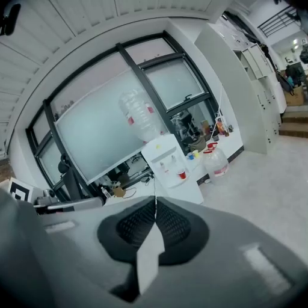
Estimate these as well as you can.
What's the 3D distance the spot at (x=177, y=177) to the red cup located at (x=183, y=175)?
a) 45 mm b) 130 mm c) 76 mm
c
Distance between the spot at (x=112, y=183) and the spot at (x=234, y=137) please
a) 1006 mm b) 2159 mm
b
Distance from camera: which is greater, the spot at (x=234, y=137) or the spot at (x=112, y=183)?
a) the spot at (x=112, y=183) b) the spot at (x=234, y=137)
a
